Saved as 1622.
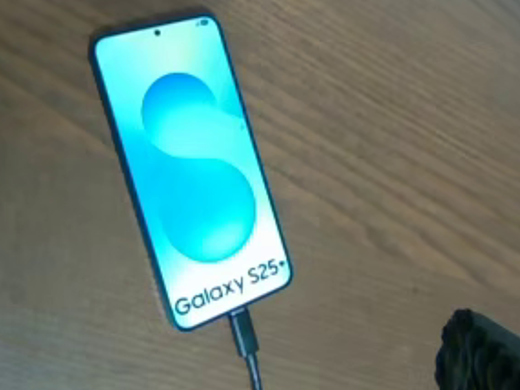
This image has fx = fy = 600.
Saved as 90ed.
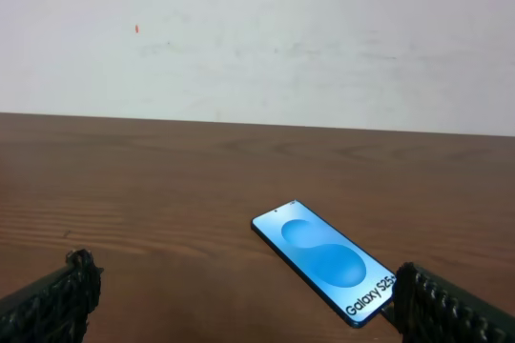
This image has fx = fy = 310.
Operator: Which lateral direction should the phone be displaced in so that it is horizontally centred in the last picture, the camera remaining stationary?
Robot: left
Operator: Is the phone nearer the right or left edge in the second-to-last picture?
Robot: left
